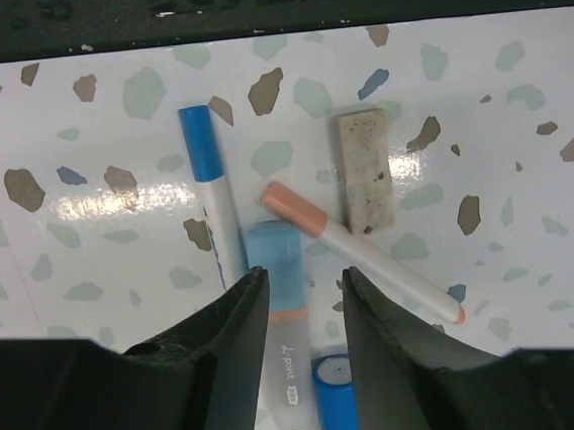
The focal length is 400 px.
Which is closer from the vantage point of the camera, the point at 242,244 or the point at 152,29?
the point at 152,29

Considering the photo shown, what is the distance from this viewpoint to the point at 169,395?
0.05 metres

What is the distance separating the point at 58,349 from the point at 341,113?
6.13 inches

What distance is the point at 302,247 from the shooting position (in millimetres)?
191

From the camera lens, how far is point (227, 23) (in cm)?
15.9

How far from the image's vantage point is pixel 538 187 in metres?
0.19

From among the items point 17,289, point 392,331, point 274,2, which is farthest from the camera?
point 17,289

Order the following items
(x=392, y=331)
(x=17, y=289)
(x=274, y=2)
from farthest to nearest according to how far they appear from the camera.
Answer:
(x=17, y=289) → (x=274, y=2) → (x=392, y=331)

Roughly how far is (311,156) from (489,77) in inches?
3.42

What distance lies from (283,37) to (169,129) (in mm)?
61

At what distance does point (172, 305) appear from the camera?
7.70 inches

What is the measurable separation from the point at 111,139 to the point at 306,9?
9.6 cm

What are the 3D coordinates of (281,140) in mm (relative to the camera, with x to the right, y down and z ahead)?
(-2, -32, 176)

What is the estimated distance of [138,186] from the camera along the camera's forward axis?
0.581ft

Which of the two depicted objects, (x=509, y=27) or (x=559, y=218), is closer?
(x=509, y=27)

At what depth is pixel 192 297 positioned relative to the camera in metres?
0.20

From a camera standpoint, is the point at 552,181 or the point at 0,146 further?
the point at 552,181

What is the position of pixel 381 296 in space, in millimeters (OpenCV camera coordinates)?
(27, 23, 110)

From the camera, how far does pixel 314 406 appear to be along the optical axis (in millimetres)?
220

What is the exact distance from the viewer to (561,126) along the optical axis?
0.599 ft

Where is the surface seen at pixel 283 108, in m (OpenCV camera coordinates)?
(-0.001, -0.045, 0.172)

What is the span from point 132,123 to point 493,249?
0.18 meters

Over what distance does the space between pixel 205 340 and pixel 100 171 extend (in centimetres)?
12.1
